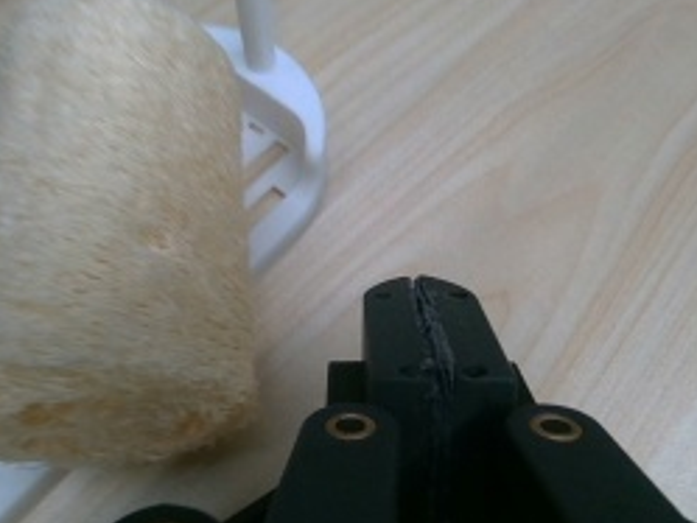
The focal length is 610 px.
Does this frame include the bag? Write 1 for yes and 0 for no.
0
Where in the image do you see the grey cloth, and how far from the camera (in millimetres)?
No grey cloth visible
